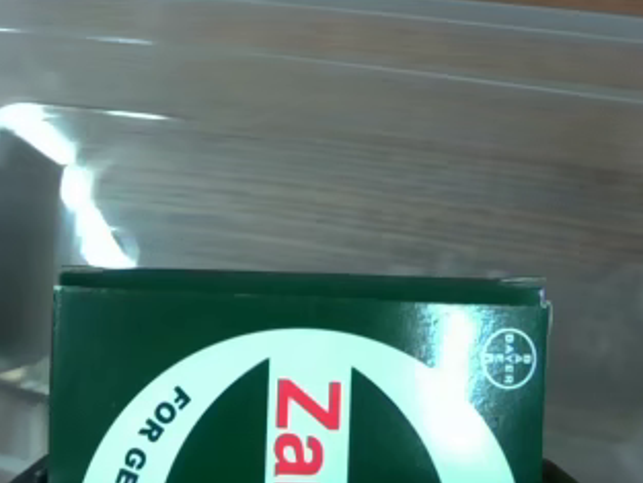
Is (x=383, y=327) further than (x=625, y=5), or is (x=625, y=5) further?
(x=625, y=5)

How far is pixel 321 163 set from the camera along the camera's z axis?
0.804ft

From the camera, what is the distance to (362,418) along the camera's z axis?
7.8 cm

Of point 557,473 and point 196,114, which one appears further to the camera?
point 196,114

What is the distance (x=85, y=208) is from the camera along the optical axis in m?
0.26

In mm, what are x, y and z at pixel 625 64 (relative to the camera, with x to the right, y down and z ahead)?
(105, -61, 232)

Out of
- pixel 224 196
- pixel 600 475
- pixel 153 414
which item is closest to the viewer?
pixel 153 414

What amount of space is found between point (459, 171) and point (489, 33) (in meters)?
0.05

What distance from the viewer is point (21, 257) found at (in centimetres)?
26.0

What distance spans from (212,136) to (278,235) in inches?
1.80

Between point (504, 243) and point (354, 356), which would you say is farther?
point (504, 243)

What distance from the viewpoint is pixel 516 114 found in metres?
0.24

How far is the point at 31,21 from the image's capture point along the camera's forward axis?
26.9cm

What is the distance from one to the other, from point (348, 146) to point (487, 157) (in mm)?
50

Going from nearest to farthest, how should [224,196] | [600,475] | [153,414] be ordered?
[153,414] → [600,475] → [224,196]

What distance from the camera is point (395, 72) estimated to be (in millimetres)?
244

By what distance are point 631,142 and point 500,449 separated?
182mm

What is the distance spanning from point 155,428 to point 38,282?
0.664 feet

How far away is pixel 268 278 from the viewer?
0.262 feet

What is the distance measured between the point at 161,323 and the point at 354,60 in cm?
18.8

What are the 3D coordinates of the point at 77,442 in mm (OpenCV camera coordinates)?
(-29, 24, 77)

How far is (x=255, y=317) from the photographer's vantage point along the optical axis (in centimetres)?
7.8

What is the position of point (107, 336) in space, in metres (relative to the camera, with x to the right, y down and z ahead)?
(-0.025, 0.011, 0.078)
